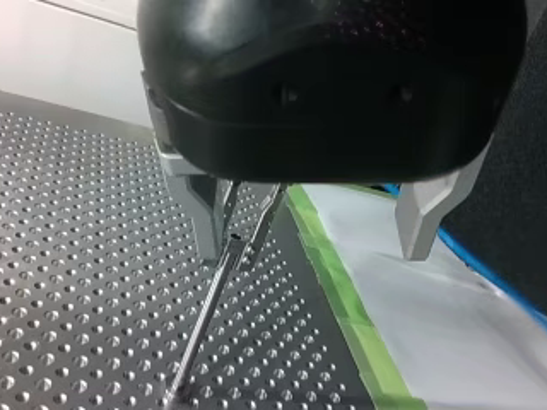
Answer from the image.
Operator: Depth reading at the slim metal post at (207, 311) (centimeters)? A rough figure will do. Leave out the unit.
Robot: 30
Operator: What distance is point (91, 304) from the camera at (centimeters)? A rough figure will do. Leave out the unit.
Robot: 37
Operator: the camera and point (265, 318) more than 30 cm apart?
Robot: yes
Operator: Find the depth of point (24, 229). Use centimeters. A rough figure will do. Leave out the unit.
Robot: 42
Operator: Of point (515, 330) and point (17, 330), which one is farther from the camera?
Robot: point (515, 330)
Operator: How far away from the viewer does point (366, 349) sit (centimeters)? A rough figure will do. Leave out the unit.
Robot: 45
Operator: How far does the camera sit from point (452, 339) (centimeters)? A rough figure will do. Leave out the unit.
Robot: 54
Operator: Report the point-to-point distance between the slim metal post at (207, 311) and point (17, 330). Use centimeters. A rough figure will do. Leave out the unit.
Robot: 13
